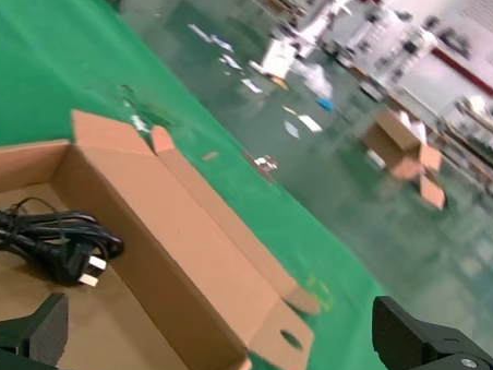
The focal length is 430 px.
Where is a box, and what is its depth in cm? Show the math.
Pixel: (405, 155)
Edges: (372, 126), (422, 168)
Span in pixels = √((422 - 372)² + (168 - 126)²) = 65 px
Physical span ≈ 54.5 cm
Depth = focal length × physical span / span in pixels = 430 × 54.5 / 65 = 360.5 cm
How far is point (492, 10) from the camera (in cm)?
504.1
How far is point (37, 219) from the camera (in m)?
0.315
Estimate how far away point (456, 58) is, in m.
5.228
